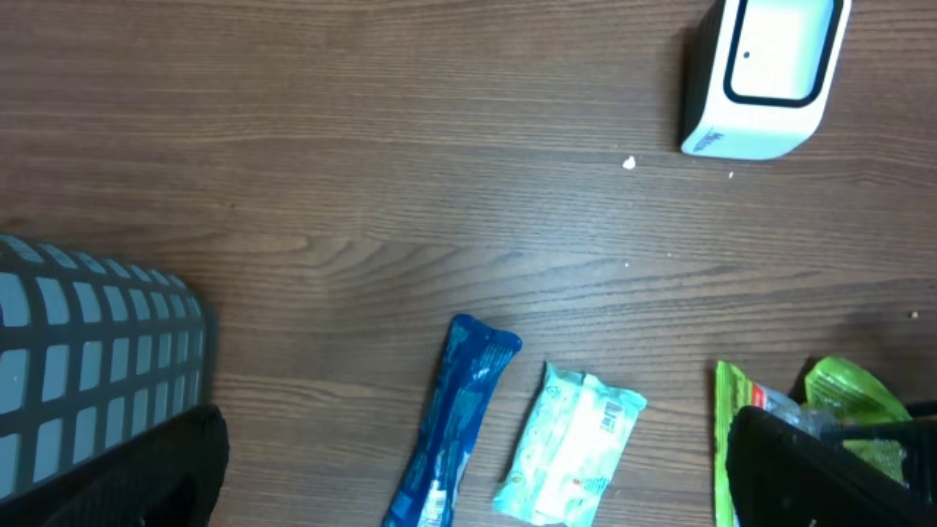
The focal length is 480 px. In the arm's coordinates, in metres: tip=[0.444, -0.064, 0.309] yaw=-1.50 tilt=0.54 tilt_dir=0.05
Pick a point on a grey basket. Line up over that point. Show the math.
Grey basket: pixel (106, 322)
Spot straight below the gripper: (464, 337)
Error right in the image: about -0.193 m
Error up in the image: about 0.015 m
Image right, in the arm's axes = (cos(yaw), sin(yaw)) = (cos(-1.50), sin(-1.50)) = (0.071, -0.997)
Image up, in the arm's axes = (-sin(yaw), cos(yaw)) = (0.997, 0.071)
Move = error right * image right + error up * image up = -0.193 * (0.071, -0.997) + 0.015 * (0.997, 0.071) = (0.001, 0.193) m
New position = tip + move = (0.444, -0.064) + (0.001, 0.193) = (0.445, 0.129) m
Distance to move = sqrt(0.001^2 + 0.193^2) = 0.193 m
Lined up before the move (within 0.02 m)? 0.193 >= 0.02, so no
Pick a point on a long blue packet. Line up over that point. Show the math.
Long blue packet: pixel (483, 349)
Spot straight below the gripper: (464, 337)
Error right in the image: about 0.015 m
Error up in the image: about -0.008 m
Image right, in the arm's axes = (cos(yaw), sin(yaw)) = (cos(-1.50), sin(-1.50)) = (0.071, -0.997)
Image up, in the arm's axes = (-sin(yaw), cos(yaw)) = (0.997, 0.071)
Move = error right * image right + error up * image up = 0.015 * (0.071, -0.997) + (-0.008) * (0.997, 0.071) = (-0.007, -0.016) m
New position = tip + move = (0.444, -0.064) + (-0.007, -0.016) = (0.437, -0.080) m
Distance to move = sqrt((-0.007)^2 + (-0.016)^2) = 0.017 m
Lined up before the move (within 0.02 m)? 0.017 < 0.02, so yes
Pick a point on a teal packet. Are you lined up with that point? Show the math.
Teal packet: pixel (583, 416)
Spot straight below the gripper: (464, 337)
Error right in the image: about 0.094 m
Error up in the image: about -0.060 m
Image right, in the arm's axes = (cos(yaw), sin(yaw)) = (cos(-1.50), sin(-1.50)) = (0.071, -0.997)
Image up, in the arm's axes = (-sin(yaw), cos(yaw)) = (0.997, 0.071)
Move = error right * image right + error up * image up = 0.094 * (0.071, -0.997) + (-0.060) * (0.997, 0.071) = (-0.053, -0.098) m
New position = tip + move = (0.444, -0.064) + (-0.053, -0.098) = (0.391, -0.162) m
Distance to move = sqrt((-0.053)^2 + (-0.098)^2) = 0.111 m
Lined up (within 0.02 m)? 0.111 >= 0.02, so no
